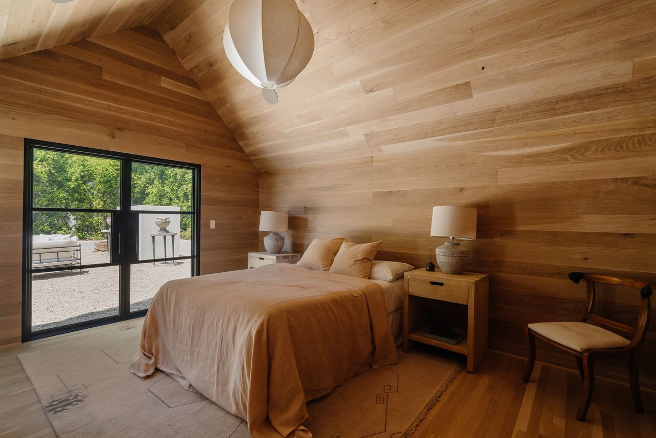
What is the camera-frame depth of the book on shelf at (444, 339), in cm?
260.4
